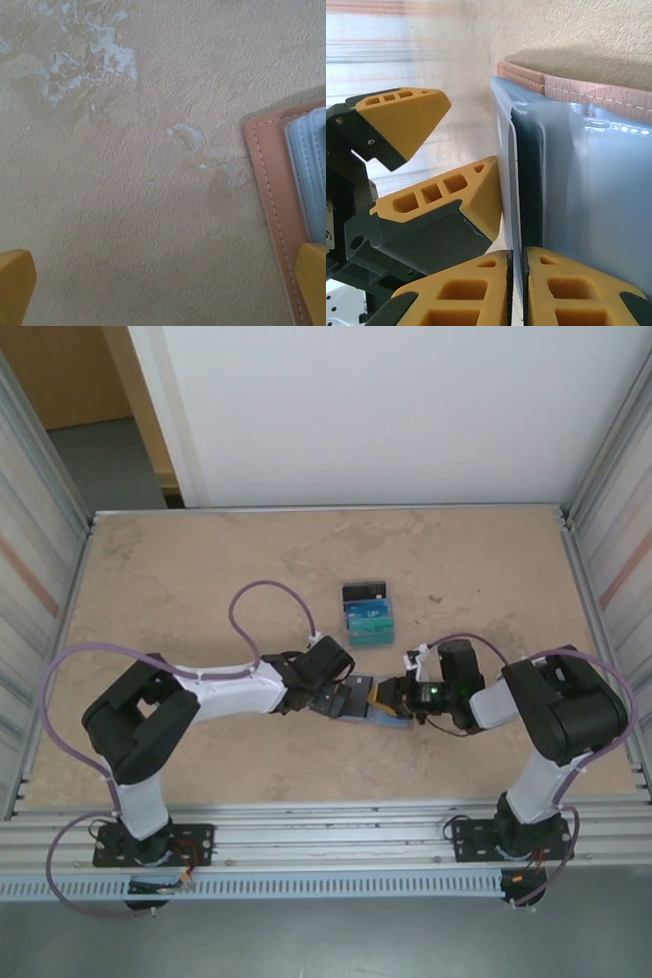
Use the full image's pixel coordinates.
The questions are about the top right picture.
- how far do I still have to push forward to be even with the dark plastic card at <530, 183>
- 2.5 centimeters
